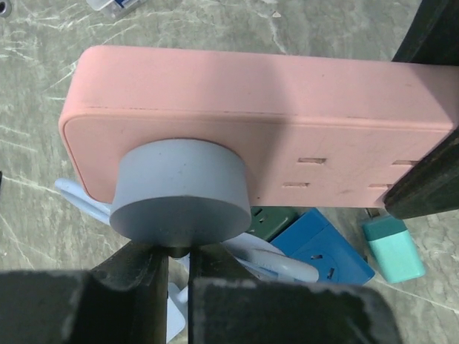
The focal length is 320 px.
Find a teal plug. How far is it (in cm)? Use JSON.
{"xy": [388, 236], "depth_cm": 22.2}
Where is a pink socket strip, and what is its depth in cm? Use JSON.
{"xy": [329, 122], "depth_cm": 7.6}
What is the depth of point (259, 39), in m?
0.312
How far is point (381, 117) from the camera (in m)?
0.077
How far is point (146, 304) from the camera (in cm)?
7.2
